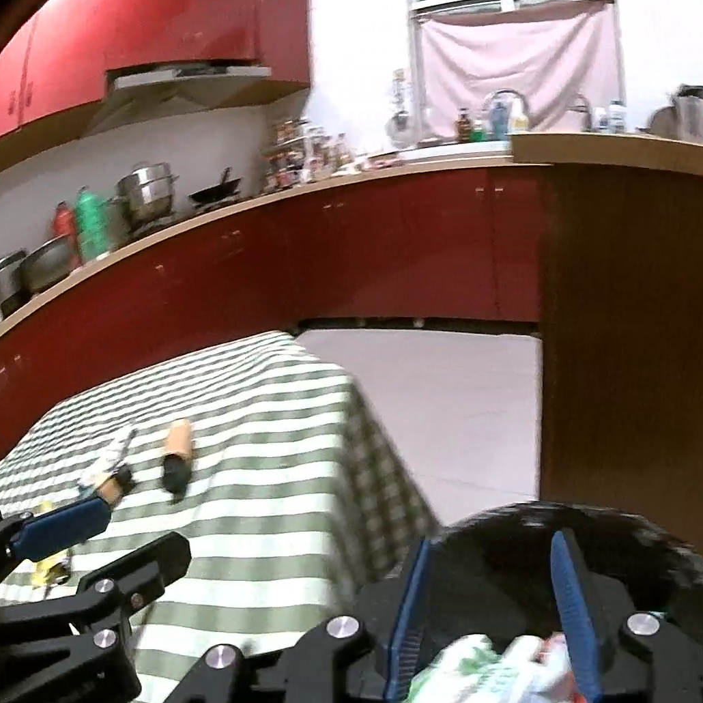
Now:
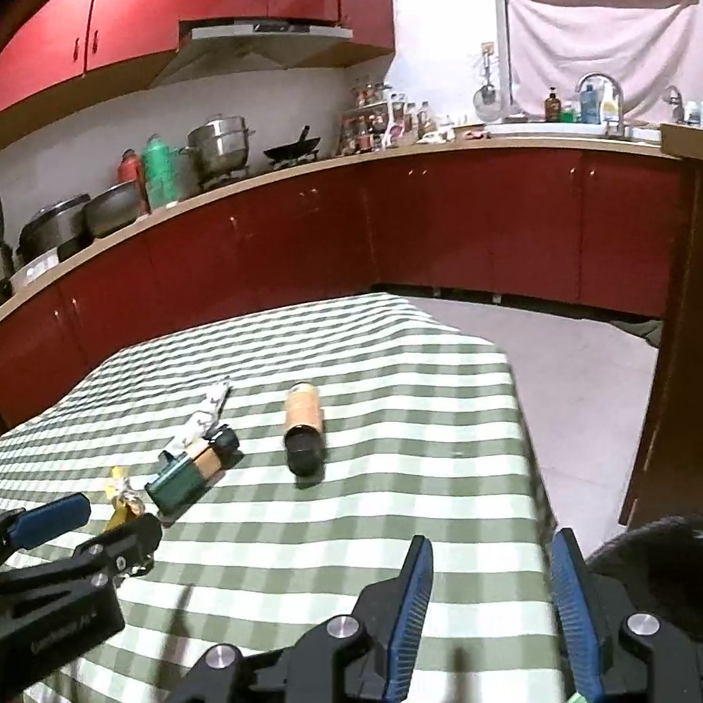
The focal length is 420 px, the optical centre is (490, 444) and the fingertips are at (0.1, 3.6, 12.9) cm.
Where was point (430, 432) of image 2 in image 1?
[266, 449]
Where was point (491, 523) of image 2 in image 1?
[297, 517]
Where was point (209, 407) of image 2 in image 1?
[117, 447]
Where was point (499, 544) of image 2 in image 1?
[299, 533]
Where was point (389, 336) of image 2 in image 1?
[259, 371]
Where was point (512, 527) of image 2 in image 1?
[312, 519]
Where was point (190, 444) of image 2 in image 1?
[96, 477]
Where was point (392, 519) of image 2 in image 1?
[224, 520]
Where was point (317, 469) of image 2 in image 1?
[182, 488]
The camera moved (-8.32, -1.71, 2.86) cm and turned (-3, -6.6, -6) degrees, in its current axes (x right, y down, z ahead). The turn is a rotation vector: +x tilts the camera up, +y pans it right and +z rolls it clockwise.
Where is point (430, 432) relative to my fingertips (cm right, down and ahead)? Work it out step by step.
Same point in image 1: (266, 449)
Lens distortion: too large to triangulate
Estimated depth ≈ 23.8 cm
Right of the camera = (x − centre x) × depth ÷ focal length = (430 − 490) × 23.8 ÷ 420 = -3.4 cm
Down from the camera = (y − centre y) × depth ÷ focal length = (432 − 444) × 23.8 ÷ 420 = -0.7 cm
From the fingertips = (right, down, depth) − fingertips = (-3.4, -0.7, 23.8) − (0.1, 3.6, 12.9) = (-3.5, -4.3, 10.9) cm
Between the fingers? no
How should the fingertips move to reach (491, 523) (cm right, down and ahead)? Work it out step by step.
Same point in image 1: (297, 517)
Lens distortion: too large to triangulate
Estimated depth ≈ 18.6 cm
Right of the camera = (x − centre x) × depth ÷ focal length = (491 − 490) × 18.6 ÷ 420 = 0.0 cm
Down from the camera = (y − centre y) × depth ÷ focal length = (523 − 444) × 18.6 ÷ 420 = 3.5 cm
From the fingertips = (right, down, depth) − fingertips = (0.0, 3.5, 18.6) − (0.1, 3.6, 12.9) = (-0.1, -0.1, 5.7) cm
Between the fingers? no
